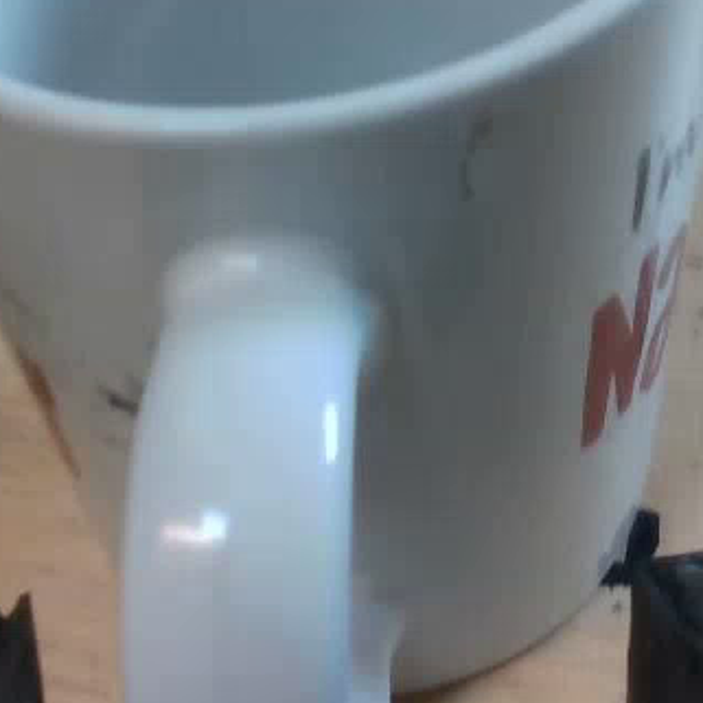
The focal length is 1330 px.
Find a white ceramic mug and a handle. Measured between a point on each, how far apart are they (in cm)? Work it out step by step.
White ceramic mug: pixel (358, 95), depth: about 10.2 cm
Handle: pixel (255, 649), depth: about 9.1 cm
Difference in the image plane: about 4.1 cm
Depth difference = 10.2 - 9.1 = 1.1 cm
Straight-line distance = sqrt(difference in the image plane^2 + depth difference^2) = sqrt(4.1^2 + 1.1^2) = 4.2 cm
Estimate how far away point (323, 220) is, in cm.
10.6
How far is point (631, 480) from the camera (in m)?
0.170
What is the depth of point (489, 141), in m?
0.105
